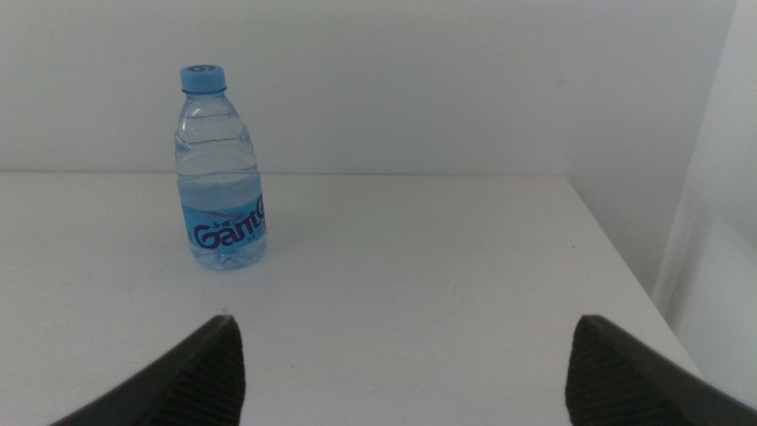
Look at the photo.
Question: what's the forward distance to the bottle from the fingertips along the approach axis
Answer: Approximately 30.5cm.

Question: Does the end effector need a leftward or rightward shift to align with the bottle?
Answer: Left.

